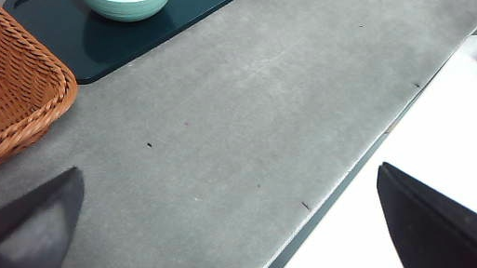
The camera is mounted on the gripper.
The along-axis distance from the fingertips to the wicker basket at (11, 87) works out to 284 millimeters.
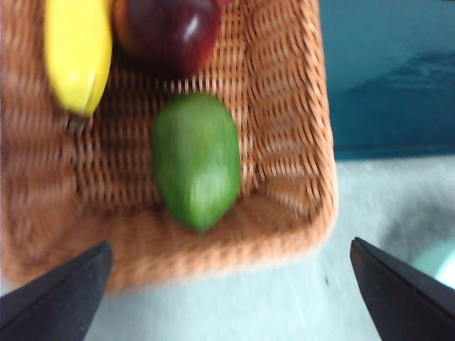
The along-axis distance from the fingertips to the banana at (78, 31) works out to 97 millimeters.
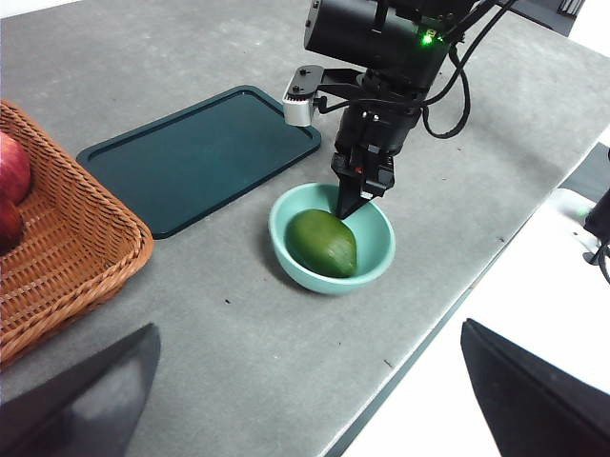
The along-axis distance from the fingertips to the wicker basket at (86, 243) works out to 281 millimeters.
